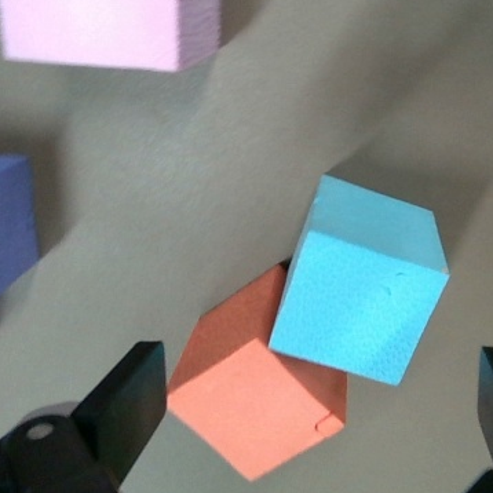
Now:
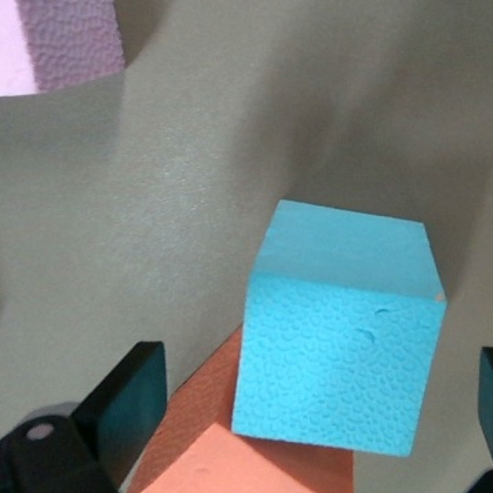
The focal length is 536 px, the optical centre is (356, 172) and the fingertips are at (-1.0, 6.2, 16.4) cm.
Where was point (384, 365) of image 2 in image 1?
[394, 314]
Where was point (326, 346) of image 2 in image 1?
[354, 294]
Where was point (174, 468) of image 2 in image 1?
[215, 369]
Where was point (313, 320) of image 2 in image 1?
[348, 272]
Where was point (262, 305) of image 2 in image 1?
[312, 255]
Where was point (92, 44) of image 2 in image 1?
[206, 30]
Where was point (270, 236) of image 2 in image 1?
[318, 203]
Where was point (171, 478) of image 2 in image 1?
[211, 376]
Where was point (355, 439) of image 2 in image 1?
[360, 367]
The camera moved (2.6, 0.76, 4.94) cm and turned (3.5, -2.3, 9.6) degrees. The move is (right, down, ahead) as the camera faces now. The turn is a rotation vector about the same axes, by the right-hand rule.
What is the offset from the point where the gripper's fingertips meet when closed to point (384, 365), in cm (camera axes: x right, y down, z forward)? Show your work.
Same point in image 1: (394, 314)
Lens distortion: small
Without the rotation = (394, 314) rotated by (-3.5, 2.3, -9.6) degrees = (443, 340)
Disparity in x = 443 - 384 = 59 px
Pixels from centre = 443 - 356 = 87 px
Depth = (focal length * move right - pixels from centre * move ahead) / disparity = (536 * 2.6 - 87 * 4.94) / 59 = (1393.6 - 429.78) / 59 = 963.82 / 59 = 16.3 cm
Right of the camera = (x - centre x) * depth / focal length = (384 - 356) * 16.3 / 536 = 0.9 cm
Down from the camera = (y - centre y) * depth / focal length = (365 - 172) * 16.3 / 536 = 5.9 cm
Offset = (right, down, depth) - fingertips = (0.9, 5.9, 16.3) - (-1.0, 6.2, 16.4) = (1.9, -0.3, -0.1) cm
Between the fingers? yes
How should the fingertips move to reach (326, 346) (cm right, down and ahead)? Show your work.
Same point in image 1: (354, 294)
Lens distortion: small
Without the rotation = (354, 294) rotated by (-3.5, 2.3, -9.6) degrees = (399, 326)
Disparity in x = 399 - 326 = 73 px
Pixels from centre = 399 - 356 = 43 px
Depth = (focal length * move right - pixels from centre * move ahead) / disparity = (536 * 2.6 - 43 * 4.94) / 73 = (1393.6 - 212.42) / 73 = 1181.18 / 73 = 16.2 cm
Right of the camera = (x - centre x) * depth / focal length = (326 - 356) * 16.2 / 536 = -0.9 cm
Down from the camera = (y - centre y) * depth / focal length = (346 - 172) * 16.2 / 536 = 5.3 cm
Offset = (right, down, depth) - fingertips = (-0.9, 5.3, 16.2) - (-1.0, 6.2, 16.4) = (0.1, -0.9, -0.2) cm
Between the fingers? yes
